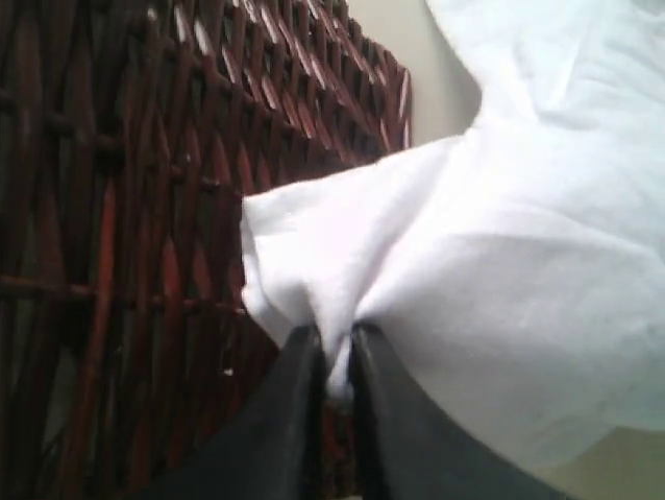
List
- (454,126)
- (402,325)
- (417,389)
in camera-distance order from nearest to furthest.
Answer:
1. (417,389)
2. (402,325)
3. (454,126)

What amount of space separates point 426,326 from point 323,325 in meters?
0.029

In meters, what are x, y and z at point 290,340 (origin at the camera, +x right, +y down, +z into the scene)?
(-0.009, 0.019, 0.108)

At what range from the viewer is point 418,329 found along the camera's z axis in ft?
0.434

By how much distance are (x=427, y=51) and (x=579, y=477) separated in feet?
0.871

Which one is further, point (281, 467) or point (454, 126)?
point (454, 126)

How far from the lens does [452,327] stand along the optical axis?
13.6 cm

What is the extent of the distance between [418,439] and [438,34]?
1.065ft

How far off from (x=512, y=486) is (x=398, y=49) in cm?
34.6

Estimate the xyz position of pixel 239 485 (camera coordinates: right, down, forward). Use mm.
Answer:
(-11, 27, 62)

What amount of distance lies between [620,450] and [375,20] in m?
0.314

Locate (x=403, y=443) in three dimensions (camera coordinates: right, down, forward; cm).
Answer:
(1.0, 2.7, 7.2)

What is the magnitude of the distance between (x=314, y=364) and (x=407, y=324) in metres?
0.037

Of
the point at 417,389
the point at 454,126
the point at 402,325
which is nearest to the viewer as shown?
the point at 417,389

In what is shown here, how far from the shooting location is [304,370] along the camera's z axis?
3.71 inches

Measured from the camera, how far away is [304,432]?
84mm

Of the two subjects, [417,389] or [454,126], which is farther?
[454,126]

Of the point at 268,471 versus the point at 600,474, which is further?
the point at 600,474

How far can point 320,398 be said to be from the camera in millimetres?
108

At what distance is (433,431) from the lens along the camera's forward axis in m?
0.075

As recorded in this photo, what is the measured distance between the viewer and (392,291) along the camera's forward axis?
129 millimetres

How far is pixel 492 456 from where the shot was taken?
0.227 ft

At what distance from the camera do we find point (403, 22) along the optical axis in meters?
0.364
